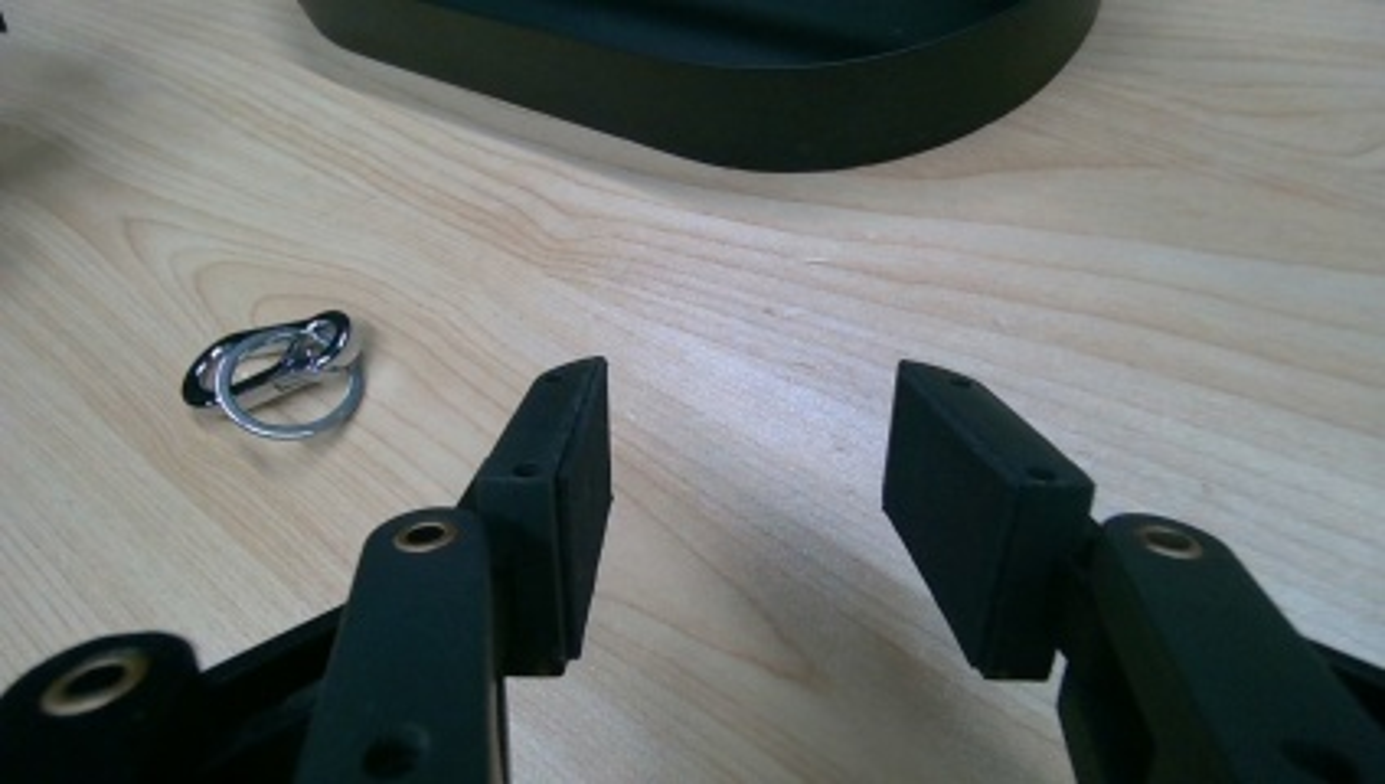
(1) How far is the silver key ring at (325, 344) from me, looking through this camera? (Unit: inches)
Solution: Roughly 6.6 inches.
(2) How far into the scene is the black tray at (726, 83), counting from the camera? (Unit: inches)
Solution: Roughly 6.3 inches.
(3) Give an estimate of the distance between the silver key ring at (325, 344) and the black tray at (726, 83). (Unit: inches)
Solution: Roughly 4.4 inches.
